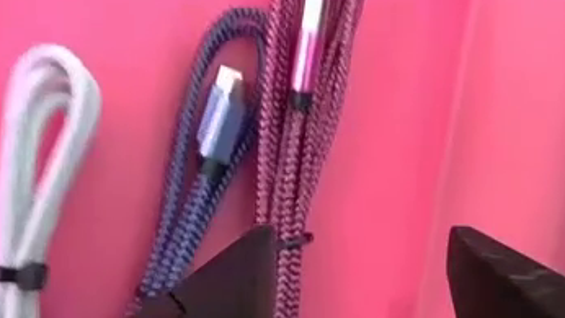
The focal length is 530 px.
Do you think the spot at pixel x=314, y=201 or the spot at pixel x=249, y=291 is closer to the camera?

the spot at pixel x=249, y=291

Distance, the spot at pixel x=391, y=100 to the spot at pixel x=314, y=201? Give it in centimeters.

5 centimeters

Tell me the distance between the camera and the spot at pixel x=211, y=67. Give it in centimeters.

16 centimeters

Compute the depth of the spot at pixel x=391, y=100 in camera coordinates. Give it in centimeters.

19 centimeters

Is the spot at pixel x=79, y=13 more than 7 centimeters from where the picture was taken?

yes

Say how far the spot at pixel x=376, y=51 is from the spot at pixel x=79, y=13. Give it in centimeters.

10 centimeters

